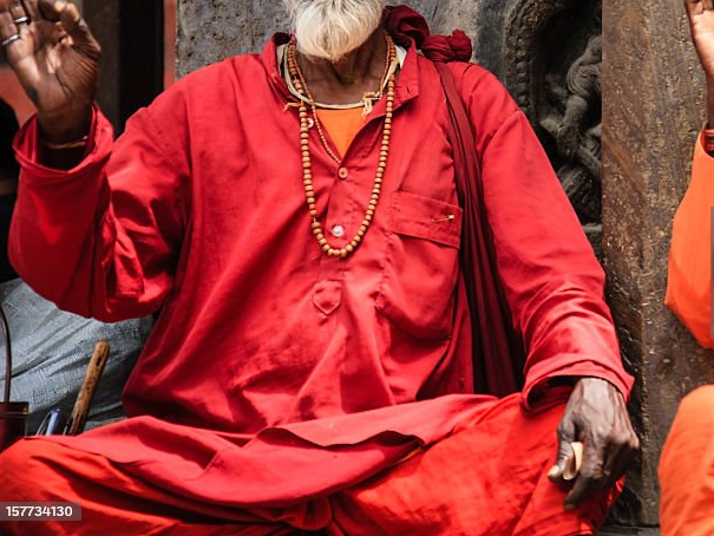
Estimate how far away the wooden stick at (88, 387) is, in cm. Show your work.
Edges: (105, 340), (72, 435)
Physical size ~ 26.1 cm
Size in pixels = sqrt((105 - 72)**2 + (435 - 340)**2) = 101 px
Focal length ~ 1730 px
Distance from the camera = focal length * physical size / size in pixels = 1730 * 26.1 / 101 = 447.1 cm
